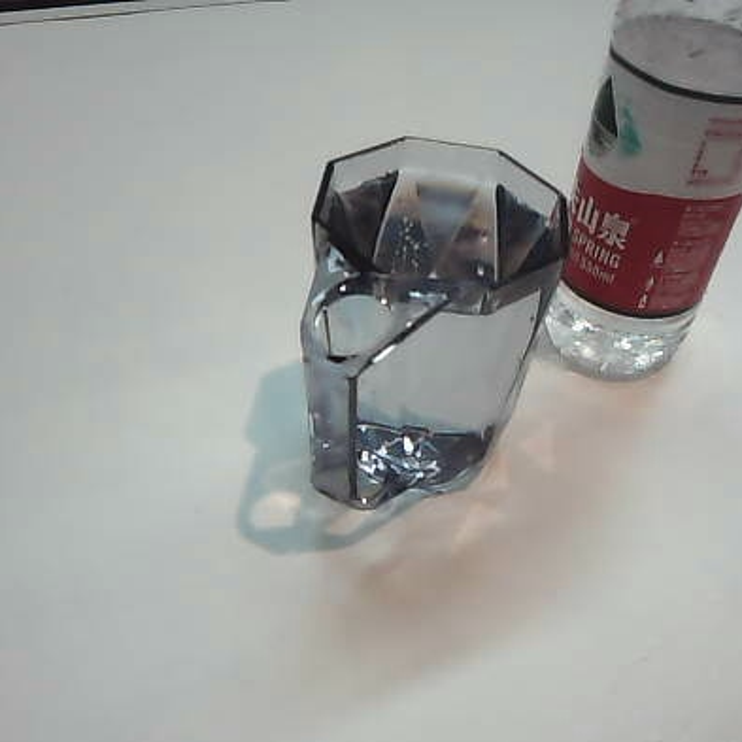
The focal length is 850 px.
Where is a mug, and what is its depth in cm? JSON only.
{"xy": [425, 321], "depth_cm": 24.8}
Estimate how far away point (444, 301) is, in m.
0.24
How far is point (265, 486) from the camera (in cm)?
31.5
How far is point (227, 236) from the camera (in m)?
0.41
